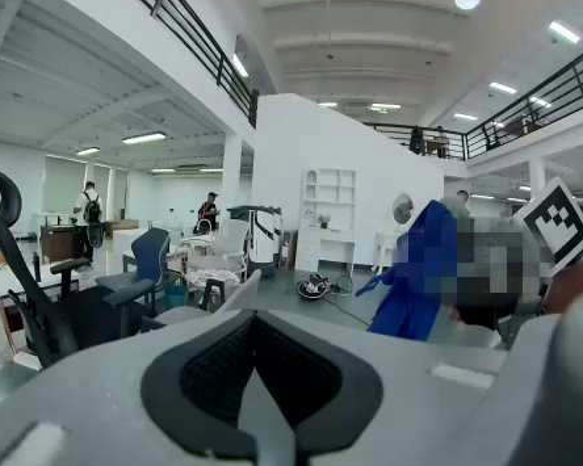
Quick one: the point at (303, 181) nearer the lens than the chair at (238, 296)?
No.
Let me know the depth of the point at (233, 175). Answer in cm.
322.4 cm or so.
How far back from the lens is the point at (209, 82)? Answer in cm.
About 208.3 cm.
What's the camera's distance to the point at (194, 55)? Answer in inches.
It's 73.1 in away.
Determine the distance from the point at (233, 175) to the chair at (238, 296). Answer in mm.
Roughly 2976 mm in a straight line.
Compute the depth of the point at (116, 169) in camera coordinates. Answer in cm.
489.4 cm from the camera.
